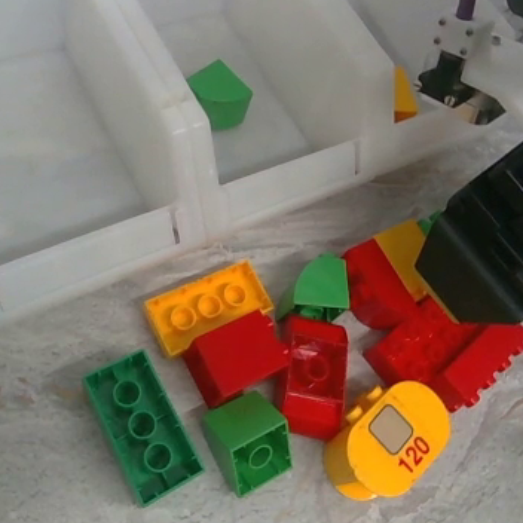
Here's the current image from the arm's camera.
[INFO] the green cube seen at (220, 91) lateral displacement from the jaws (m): left 0.015
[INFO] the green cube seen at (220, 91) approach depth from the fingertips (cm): 28.0
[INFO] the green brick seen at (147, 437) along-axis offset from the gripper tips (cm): 12.8
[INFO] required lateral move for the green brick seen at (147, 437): left
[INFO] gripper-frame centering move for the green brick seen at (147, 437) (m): left 0.044, down 0.122
